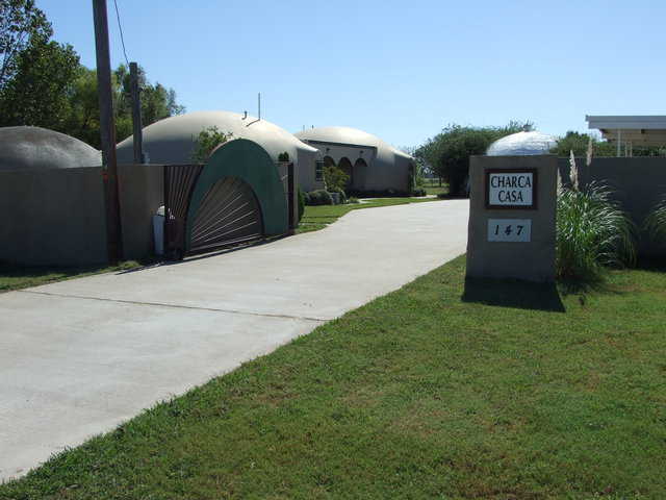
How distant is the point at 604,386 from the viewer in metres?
4.83

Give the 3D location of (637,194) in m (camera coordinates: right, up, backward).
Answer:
(5.24, 0.96, -11.01)

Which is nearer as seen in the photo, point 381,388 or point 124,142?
point 381,388

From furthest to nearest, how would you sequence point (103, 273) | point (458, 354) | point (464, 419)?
point (103, 273) > point (458, 354) > point (464, 419)

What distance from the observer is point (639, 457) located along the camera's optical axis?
3.69 meters

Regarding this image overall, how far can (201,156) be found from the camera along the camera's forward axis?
24156 millimetres

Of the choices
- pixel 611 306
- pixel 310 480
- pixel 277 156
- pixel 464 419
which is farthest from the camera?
pixel 277 156

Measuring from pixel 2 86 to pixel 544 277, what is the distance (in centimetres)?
3420

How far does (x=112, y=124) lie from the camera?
1216cm

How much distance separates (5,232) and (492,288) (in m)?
9.91

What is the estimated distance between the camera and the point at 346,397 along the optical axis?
4688 mm

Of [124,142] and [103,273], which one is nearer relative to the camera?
[103,273]

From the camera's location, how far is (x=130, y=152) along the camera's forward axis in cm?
3672

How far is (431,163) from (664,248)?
135 feet

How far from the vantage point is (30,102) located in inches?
1374

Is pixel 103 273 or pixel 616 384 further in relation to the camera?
pixel 103 273

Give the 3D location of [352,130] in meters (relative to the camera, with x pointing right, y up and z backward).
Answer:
(1.56, 9.68, -51.91)

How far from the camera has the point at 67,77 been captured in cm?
3619

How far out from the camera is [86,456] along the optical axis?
378 centimetres

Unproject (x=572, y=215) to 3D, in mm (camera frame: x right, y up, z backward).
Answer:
(3516, 511, -9367)

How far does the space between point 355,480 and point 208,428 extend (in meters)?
1.16

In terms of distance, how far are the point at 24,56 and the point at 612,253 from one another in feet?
110

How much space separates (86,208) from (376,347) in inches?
331
